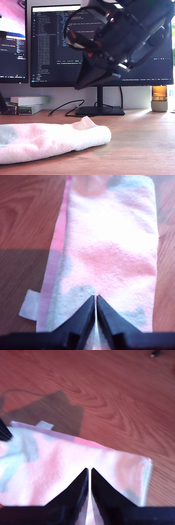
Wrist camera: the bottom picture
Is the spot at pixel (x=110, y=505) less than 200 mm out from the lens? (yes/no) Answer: yes
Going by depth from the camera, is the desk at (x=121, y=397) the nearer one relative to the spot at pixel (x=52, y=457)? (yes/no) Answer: no
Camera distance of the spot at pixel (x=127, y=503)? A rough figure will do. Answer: roughly 79 mm
